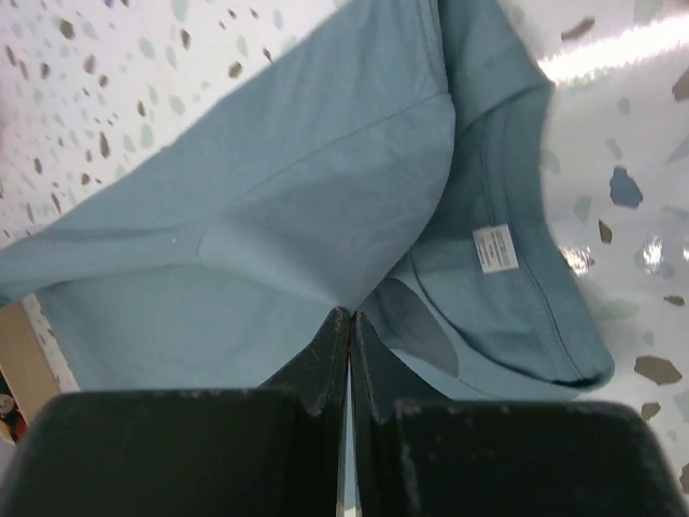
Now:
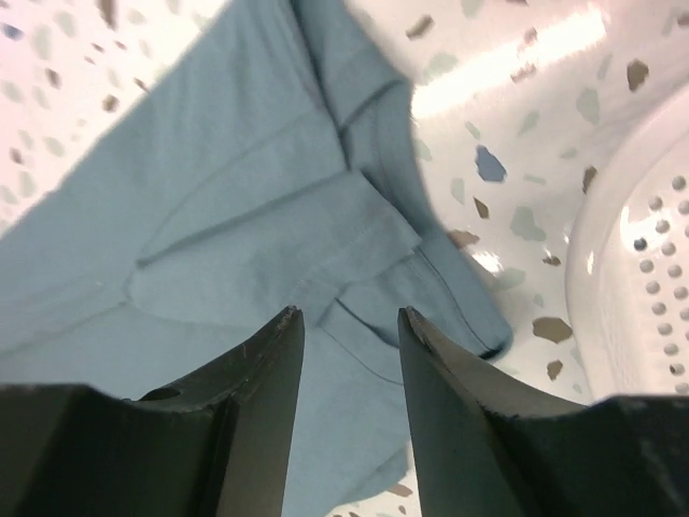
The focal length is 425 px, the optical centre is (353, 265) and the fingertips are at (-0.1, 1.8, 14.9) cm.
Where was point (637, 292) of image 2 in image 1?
out of view
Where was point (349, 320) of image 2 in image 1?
[436, 317]
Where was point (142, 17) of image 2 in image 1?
out of view
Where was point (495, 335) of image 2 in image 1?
[594, 364]
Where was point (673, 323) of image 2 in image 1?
out of view
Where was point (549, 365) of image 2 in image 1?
[644, 405]
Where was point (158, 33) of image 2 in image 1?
[292, 6]
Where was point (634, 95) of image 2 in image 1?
out of view
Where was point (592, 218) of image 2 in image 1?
out of view
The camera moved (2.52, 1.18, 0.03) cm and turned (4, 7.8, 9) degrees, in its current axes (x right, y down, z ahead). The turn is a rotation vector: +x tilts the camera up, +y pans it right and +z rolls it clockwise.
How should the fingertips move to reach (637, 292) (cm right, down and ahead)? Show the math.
In image 1: out of view, so can't triangulate
Depth by eye: about 21.2 cm
Right of the camera: about 14.4 cm
Down from the camera: about 1.4 cm
From the fingertips = (right, down, depth) - fingertips = (14.4, 1.4, 21.2) - (-0.1, 1.8, 14.9) = (14.5, -0.4, 6.3) cm
Between the fingers? no
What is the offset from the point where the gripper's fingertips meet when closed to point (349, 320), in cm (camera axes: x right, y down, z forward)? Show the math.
In image 1: (436, 317)
Lens distortion: small
With the camera's turn undone = (436, 317) rotated by (-4, -7.8, -9) degrees = (387, 337)
Disparity in x = 387 - 349 = 38 px
Pixels from centre = 387 - 353 = 34 px
Depth = (focal length * move right - pixels from centre * move ahead) / disparity = (425 * 2.52 - 34 * 0.03) / 38 = (1071 - 1.02) / 38 = 1069.98 / 38 = 28.2 cm
Right of the camera = (x - centre x) * depth / focal length = (349 - 353) * 28.2 / 425 = -0.3 cm
Down from the camera = (y - centre y) * depth / focal length = (320 - 265) * 28.2 / 425 = 3.6 cm
From the fingertips = (right, down, depth) - fingertips = (-0.3, 3.6, 28.2) - (-0.1, 1.8, 14.9) = (-0.2, 1.8, 13.3) cm
Between the fingers? no
